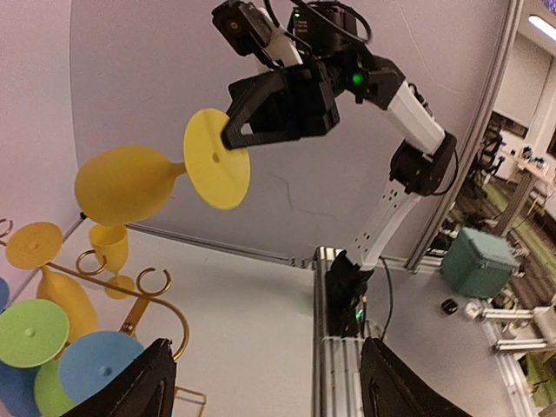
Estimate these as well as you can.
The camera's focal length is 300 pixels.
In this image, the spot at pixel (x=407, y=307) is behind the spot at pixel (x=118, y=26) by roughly 0.154 metres.
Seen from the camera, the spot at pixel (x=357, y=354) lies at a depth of 0.570 metres.
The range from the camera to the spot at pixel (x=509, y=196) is 3.857 metres.
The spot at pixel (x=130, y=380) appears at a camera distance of 0.063 metres.
